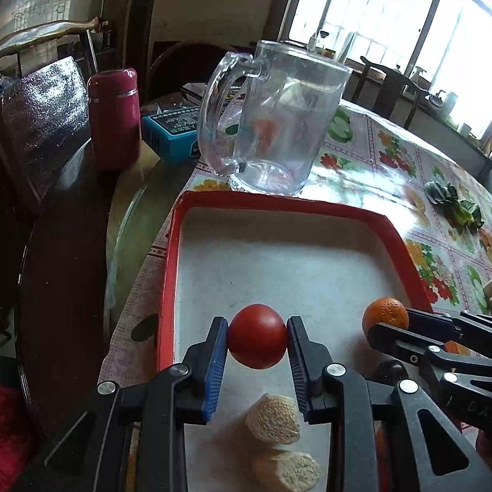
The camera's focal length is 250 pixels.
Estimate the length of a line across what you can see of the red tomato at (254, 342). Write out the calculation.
Actual size ≈ 3.2 cm
Opposite edges: (244, 364), (272, 308)
Size in the image = √((272 − 244)² + (364 − 308)²) = 63 px
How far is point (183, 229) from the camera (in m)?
0.183
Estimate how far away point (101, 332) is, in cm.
16.0
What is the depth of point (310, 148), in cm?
21.4
